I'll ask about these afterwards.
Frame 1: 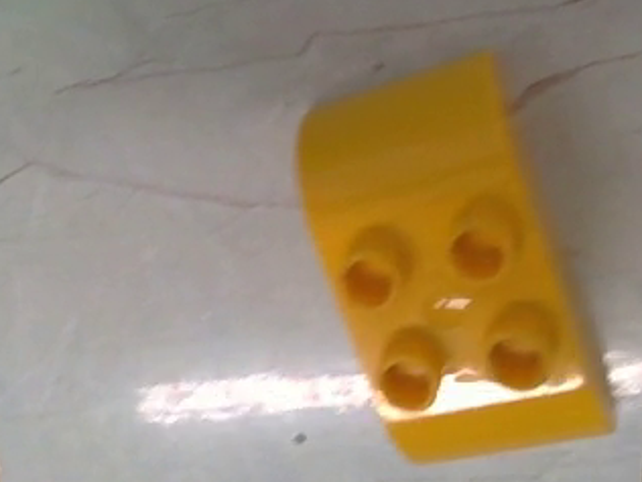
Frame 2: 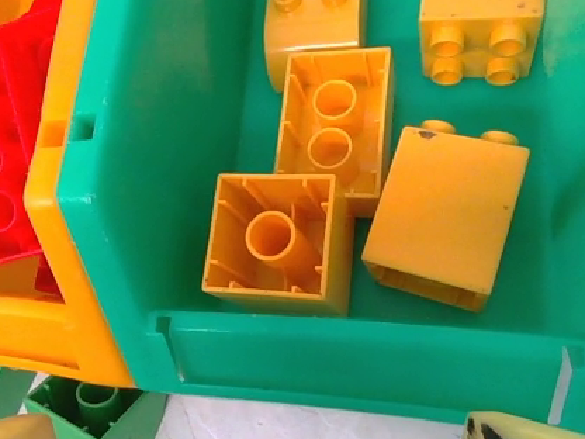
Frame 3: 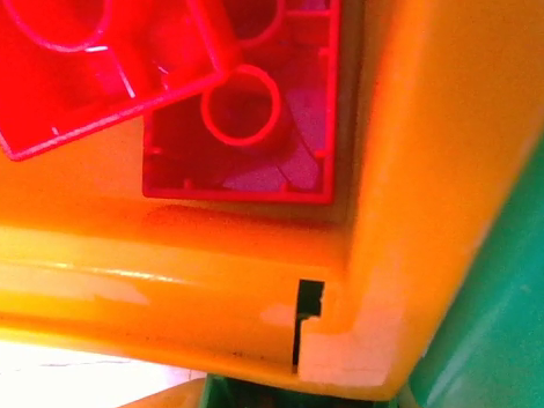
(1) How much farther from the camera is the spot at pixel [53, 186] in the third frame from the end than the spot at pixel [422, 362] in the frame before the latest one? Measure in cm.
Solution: 2.6 centimeters
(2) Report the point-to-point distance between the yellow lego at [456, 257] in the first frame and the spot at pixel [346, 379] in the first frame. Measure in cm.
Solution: 4.5 centimeters
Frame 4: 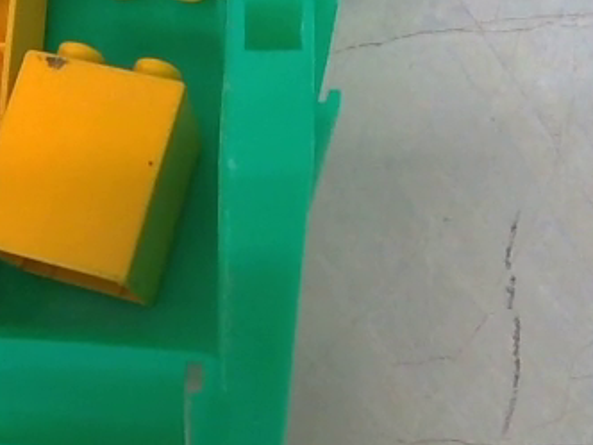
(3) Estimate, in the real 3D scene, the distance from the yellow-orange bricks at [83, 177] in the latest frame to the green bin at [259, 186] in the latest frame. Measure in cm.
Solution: 4.8 centimeters
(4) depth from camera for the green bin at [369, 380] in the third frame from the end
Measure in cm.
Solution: 13.1 centimeters
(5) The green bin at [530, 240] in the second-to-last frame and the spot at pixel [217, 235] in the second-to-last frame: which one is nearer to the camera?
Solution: the green bin at [530, 240] in the second-to-last frame
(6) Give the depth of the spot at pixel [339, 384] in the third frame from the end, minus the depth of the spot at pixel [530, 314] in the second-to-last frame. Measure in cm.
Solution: 8.8 centimeters
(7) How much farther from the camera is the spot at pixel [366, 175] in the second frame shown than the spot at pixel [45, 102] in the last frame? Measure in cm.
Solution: 3.9 centimeters
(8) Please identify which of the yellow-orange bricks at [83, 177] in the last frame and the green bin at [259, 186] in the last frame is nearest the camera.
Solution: the green bin
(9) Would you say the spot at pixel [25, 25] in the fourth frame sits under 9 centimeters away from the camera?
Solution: no
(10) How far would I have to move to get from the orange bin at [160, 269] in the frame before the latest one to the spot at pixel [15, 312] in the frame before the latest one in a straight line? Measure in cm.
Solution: 2.6 centimeters
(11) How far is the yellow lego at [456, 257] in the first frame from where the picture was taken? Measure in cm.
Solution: 11.1 centimeters
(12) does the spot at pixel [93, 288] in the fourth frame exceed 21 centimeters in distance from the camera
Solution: no
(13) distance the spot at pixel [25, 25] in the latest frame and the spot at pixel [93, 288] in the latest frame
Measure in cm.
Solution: 5.9 centimeters
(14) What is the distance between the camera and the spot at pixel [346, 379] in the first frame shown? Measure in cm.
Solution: 14.7 centimeters
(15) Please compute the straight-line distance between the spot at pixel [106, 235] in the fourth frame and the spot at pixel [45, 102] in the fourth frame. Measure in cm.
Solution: 2.8 centimeters
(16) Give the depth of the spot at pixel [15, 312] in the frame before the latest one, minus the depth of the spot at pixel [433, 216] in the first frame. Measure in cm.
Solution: -4.7 centimeters
